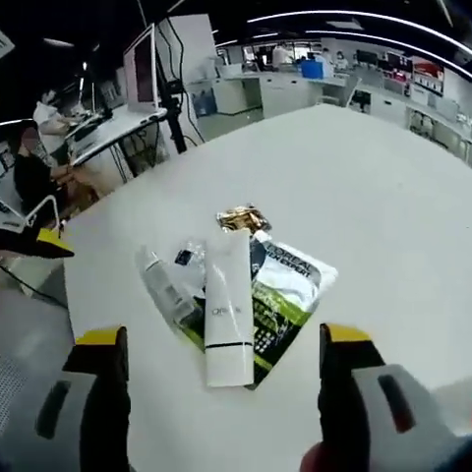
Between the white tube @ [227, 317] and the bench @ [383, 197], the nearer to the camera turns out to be the white tube.
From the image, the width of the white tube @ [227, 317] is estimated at 4.4 cm.
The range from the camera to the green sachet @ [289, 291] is 21.2 cm.
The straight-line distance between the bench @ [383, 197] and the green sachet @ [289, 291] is 26.7 cm.
